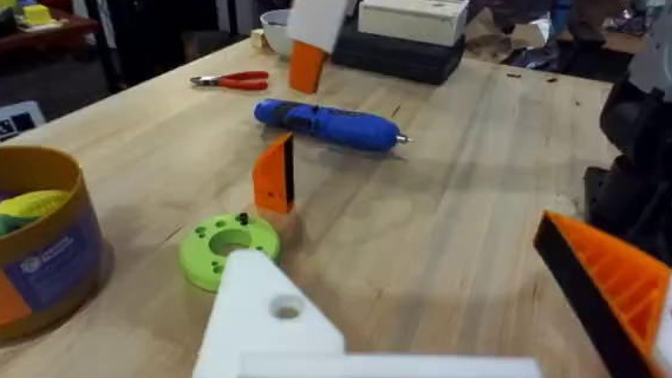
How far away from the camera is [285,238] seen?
1.400 ft

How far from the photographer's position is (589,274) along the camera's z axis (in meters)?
0.182

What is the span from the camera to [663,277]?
0.526ft

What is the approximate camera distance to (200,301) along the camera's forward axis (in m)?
0.356

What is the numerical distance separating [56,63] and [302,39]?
3.657 meters

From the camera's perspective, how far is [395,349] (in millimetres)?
326

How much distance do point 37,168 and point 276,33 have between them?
0.542 m

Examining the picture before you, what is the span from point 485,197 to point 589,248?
305 millimetres

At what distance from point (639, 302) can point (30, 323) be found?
0.372 metres

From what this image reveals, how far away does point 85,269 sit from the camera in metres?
0.336

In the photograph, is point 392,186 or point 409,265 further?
point 392,186

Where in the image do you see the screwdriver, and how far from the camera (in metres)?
(325, 125), 0.569 metres

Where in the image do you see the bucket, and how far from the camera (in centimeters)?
[25,241], 28.0 centimeters

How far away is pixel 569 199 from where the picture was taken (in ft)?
1.651

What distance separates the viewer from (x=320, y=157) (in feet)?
1.836

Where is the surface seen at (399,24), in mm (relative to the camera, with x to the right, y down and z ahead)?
(117, -301, 797)

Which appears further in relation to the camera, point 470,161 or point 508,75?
point 508,75

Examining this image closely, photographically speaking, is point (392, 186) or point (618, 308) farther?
point (392, 186)

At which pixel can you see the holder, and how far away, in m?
(202,262), 0.365 m

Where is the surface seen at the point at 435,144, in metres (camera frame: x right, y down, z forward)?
(0.138, -0.061, 0.600)
